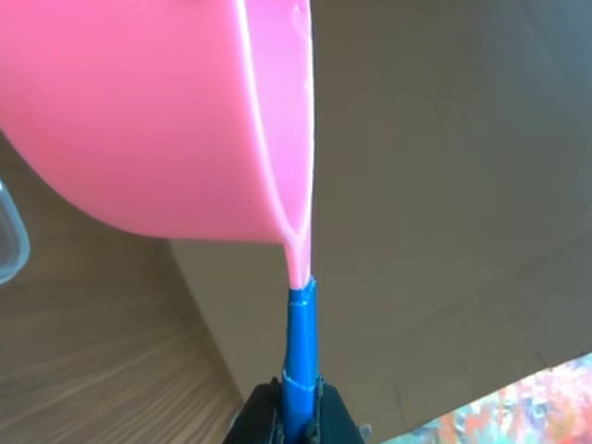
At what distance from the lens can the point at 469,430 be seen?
7.363 feet

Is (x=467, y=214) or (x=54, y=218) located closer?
(x=54, y=218)

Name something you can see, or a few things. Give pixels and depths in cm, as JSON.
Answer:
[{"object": "pink scoop", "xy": [146, 95], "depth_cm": 5.7}]

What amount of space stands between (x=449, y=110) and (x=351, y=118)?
0.14m

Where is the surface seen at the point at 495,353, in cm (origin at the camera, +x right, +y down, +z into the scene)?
(28.7, 18.9, 71.2)

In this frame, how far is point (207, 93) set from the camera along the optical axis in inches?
2.18

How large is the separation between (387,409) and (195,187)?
755 mm

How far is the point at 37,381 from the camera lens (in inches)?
18.22

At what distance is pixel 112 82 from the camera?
0.06 metres

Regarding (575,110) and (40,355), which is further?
(575,110)

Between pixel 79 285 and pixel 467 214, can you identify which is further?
pixel 467 214

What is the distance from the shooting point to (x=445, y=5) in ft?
2.35

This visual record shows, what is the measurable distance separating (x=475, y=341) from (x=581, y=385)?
1779 millimetres

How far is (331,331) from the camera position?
2.488 feet

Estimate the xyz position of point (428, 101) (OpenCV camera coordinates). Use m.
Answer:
(0.192, -0.173, 0.723)

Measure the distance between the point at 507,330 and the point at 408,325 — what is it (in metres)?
0.14

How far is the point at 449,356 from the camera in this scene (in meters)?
0.72

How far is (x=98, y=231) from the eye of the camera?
26.73 inches
